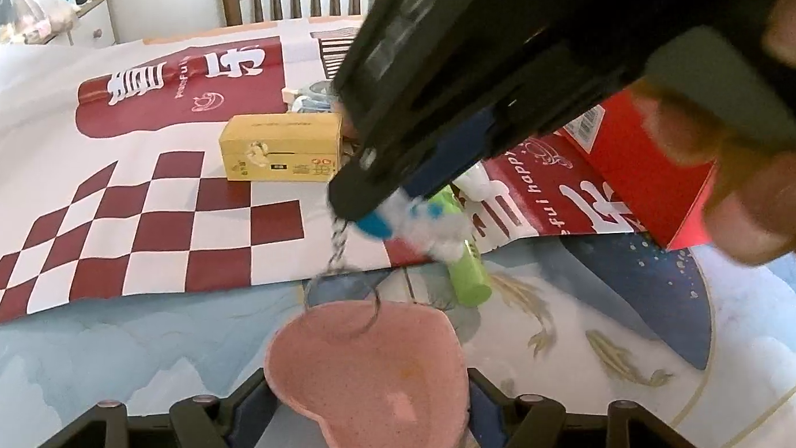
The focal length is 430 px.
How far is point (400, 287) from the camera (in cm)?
20.0
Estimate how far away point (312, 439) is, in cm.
15.1
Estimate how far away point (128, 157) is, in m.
0.27
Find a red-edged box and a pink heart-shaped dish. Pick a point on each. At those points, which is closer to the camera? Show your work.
Red-edged box: at (664, 195), depth ≈ 21.2 cm
Pink heart-shaped dish: at (386, 392), depth ≈ 14.3 cm
Compare the depths: 14.3 < 21.2
Closer: pink heart-shaped dish
